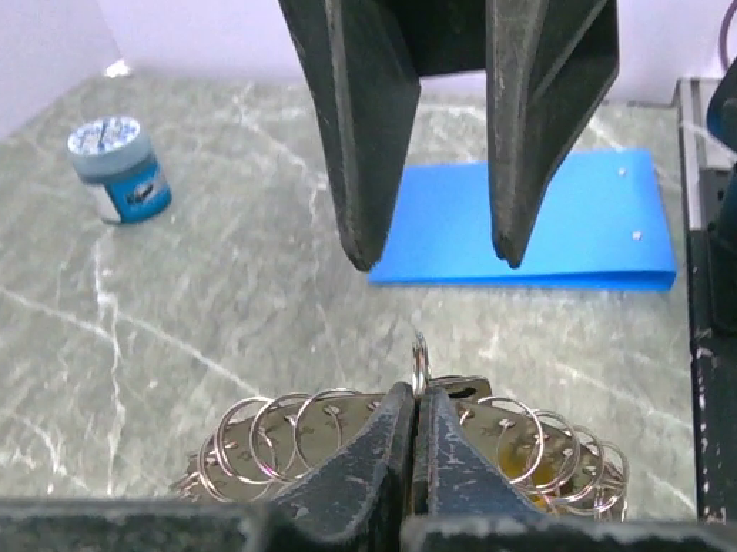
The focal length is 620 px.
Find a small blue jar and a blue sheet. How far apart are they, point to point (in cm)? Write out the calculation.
Small blue jar: at (114, 163), depth: about 50.0 cm
Blue sheet: at (602, 237), depth: about 46.7 cm
Difference across the image: about 39.5 cm
Depth difference = 50.0 - 46.7 = 3.3 cm
Distance = sqrt(difference across the image^2 + depth difference^2) = sqrt(39.5^2 + 3.3^2) = 39.6 cm
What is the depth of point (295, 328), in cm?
44.0
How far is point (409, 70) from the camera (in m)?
0.191
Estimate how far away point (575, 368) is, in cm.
40.3
